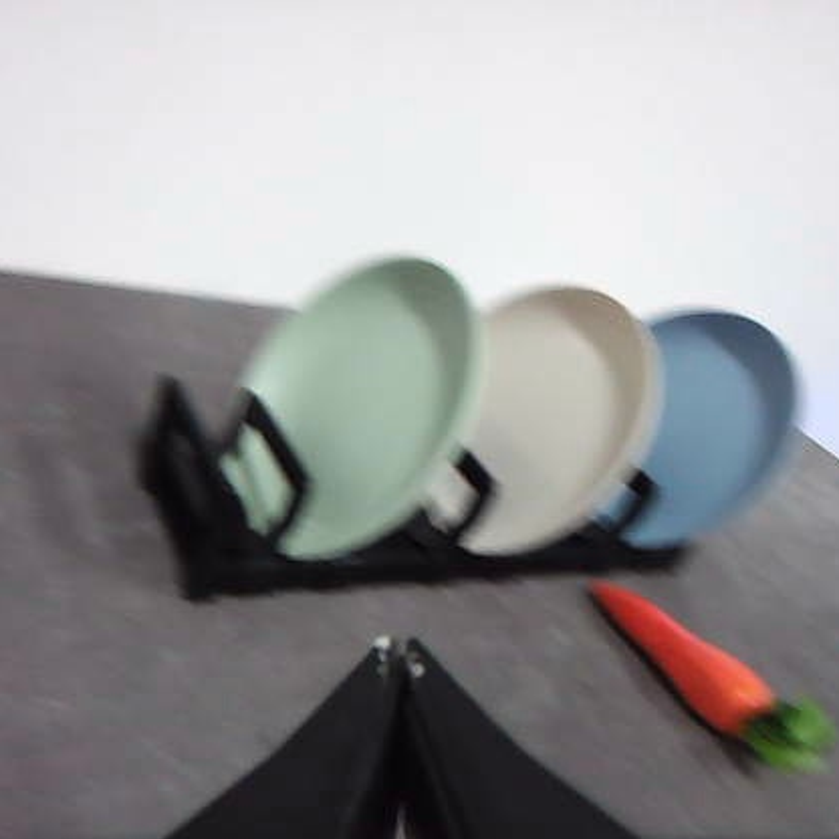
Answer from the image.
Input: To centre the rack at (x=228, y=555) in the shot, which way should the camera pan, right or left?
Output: left
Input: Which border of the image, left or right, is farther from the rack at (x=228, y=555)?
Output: right
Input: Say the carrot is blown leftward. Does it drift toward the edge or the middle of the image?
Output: the middle
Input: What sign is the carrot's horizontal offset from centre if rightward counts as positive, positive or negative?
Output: positive
